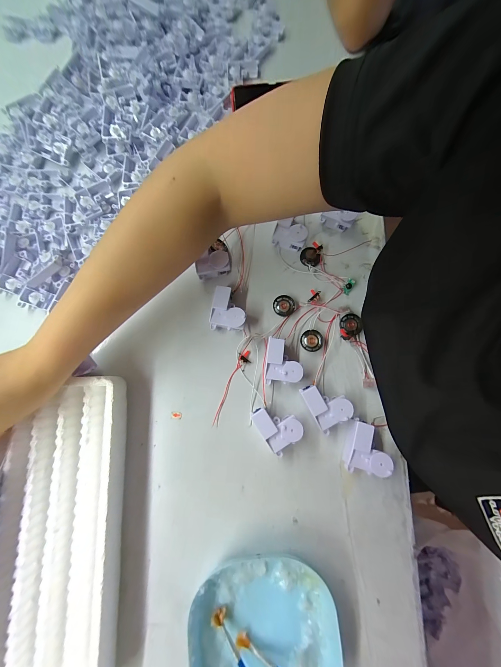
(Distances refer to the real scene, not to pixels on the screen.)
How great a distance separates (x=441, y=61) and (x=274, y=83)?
1.013 ft

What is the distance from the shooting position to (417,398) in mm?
241

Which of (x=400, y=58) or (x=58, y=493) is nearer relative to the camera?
(x=400, y=58)

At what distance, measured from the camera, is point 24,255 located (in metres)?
0.30

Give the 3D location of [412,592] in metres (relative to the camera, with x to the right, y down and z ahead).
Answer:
(0.161, 0.257, 0.236)

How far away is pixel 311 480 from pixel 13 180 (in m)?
0.54

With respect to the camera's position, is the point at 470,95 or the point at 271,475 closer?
the point at 470,95

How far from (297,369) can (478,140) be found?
203mm

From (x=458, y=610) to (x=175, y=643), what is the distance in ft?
2.49

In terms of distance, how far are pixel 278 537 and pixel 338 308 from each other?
0.26 m

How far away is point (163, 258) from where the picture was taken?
8.61 inches

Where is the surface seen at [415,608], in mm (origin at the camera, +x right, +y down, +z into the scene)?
(161, 270, 233)

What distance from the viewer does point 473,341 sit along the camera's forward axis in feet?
0.60

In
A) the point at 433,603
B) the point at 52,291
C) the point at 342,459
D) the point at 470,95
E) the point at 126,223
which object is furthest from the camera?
the point at 433,603

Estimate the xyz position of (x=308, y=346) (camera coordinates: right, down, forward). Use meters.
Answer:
(0.068, 0.016, 0.279)

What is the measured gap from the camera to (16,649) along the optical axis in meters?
0.21

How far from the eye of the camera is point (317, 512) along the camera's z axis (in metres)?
0.25

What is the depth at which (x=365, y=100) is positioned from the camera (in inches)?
5.47

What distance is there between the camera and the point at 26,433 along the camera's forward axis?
253 millimetres

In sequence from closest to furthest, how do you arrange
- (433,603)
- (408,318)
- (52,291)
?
1. (408,318)
2. (52,291)
3. (433,603)

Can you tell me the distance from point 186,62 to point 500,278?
0.47 meters

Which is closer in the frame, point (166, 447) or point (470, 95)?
point (470, 95)

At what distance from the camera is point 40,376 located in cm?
20.7
